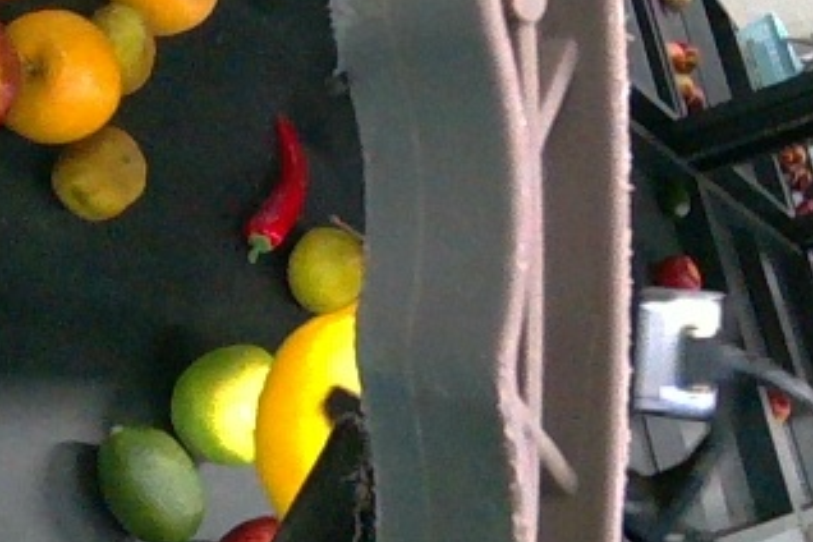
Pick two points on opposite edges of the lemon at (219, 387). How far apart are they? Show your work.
True span ≈ 7.4 cm
Endpoints: (207, 458), (227, 345)
Span in pixels = √((227 - 207)² + (458 - 345)²) = 115 px
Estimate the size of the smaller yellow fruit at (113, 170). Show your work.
True span ≈ 5.9 cm
Endpoints: (60, 197), (142, 156)
Span in pixels = √((142 - 60)² + (197 - 156)²) = 92 px
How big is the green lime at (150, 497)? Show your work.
True span ≈ 6.5 cm
Endpoints: (150, 428), (150, 540)
Span in pixels = 540 - 428 = 112 px
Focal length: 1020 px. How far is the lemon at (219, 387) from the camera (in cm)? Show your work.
Distance from the camera = focal length × true span / span in pixels = 1020 × 7.4 / 115 = 65.6 cm
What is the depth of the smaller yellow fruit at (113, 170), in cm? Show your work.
Distance from the camera = focal length × true span / span in pixels = 1020 × 5.9 / 92 = 65.4 cm
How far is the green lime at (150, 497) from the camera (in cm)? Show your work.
Distance from the camera = focal length × true span / span in pixels = 1020 × 6.5 / 112 = 59.2 cm
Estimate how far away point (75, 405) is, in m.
0.61
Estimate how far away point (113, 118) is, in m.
0.72
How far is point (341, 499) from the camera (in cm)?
8.2
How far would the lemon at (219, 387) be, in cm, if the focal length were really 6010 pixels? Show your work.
Distance from the camera = focal length × true span / span in pixels = 6010 × 7.4 / 115 = 386.7 cm
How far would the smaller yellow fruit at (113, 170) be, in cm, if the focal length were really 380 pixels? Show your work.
Distance from the camera = focal length × true span / span in pixels = 380 × 5.9 / 92 = 24.4 cm
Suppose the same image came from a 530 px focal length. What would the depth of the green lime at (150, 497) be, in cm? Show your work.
Distance from the camera = focal length × true span / span in pixels = 530 × 6.5 / 112 = 30.8 cm
